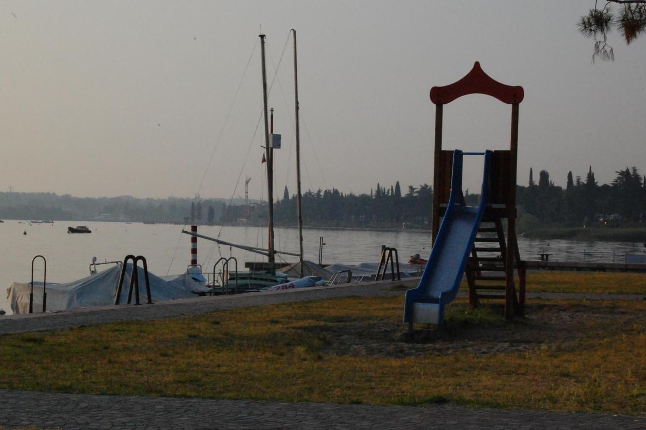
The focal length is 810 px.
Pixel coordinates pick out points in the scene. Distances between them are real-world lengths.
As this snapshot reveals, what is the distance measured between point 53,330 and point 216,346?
2739mm

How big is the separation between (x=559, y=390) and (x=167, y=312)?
357 inches

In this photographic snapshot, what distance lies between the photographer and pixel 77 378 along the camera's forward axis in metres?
8.04

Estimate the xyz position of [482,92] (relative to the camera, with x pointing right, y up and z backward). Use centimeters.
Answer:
(283, 217, -1439)

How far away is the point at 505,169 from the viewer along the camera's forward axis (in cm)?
1412

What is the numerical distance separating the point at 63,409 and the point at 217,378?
2.10 m

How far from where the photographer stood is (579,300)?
16846 mm

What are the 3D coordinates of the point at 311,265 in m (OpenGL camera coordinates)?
(-0.52, -2.35, -38.00)

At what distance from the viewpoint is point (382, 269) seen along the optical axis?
35.8 meters

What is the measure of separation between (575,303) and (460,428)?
10.7 meters

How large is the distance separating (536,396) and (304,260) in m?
31.7

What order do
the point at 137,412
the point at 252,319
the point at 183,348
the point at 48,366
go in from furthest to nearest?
the point at 252,319 > the point at 183,348 > the point at 48,366 > the point at 137,412

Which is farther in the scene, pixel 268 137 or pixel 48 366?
pixel 268 137

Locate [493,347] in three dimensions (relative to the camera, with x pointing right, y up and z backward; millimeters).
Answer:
(2312, -1792, -10988)

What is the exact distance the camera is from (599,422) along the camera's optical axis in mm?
6188

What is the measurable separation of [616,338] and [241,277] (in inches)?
886

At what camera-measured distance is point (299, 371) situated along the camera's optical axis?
894 centimetres

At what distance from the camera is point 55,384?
25.1ft

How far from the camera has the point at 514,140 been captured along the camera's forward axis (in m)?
14.1

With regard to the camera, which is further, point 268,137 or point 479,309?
point 268,137

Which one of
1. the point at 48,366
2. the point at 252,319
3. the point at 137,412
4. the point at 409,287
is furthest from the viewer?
the point at 409,287

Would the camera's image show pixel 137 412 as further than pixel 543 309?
No

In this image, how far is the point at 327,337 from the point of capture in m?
11.7
